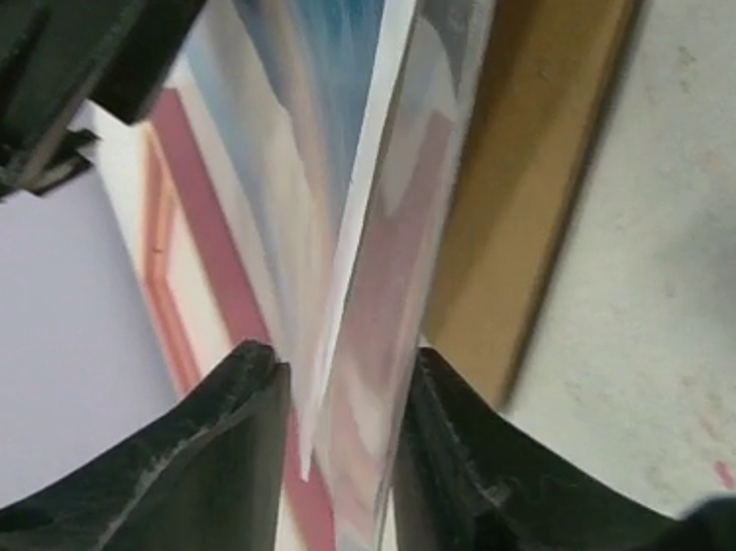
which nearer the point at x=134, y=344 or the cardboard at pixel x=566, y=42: cardboard at pixel x=566, y=42
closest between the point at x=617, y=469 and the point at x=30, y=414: point at x=617, y=469
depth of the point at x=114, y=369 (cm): 100.3
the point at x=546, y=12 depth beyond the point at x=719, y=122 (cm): 2.7
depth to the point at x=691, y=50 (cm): 13.4
